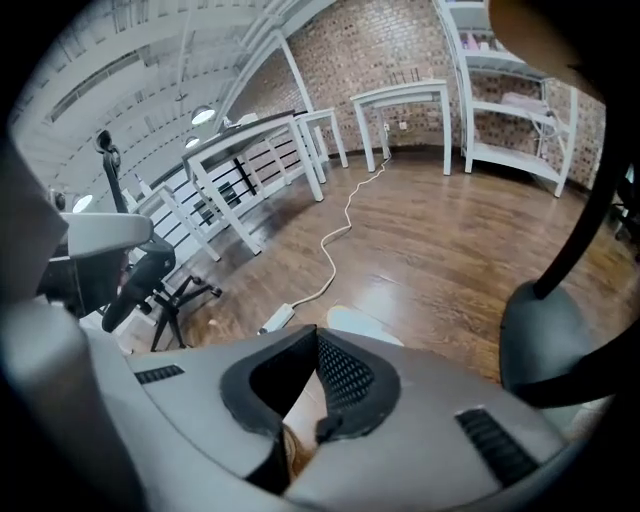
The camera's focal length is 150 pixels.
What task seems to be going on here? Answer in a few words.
Unclear; perhaps moving through a room
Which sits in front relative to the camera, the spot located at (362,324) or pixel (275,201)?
The spot located at (362,324).
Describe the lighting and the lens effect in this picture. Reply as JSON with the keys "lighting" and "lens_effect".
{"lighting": "bright indoor light", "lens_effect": "wide fisheye view with dark corners"}
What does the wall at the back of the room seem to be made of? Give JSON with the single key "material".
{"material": "brick"}
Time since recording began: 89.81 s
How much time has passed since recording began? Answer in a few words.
89.81 s
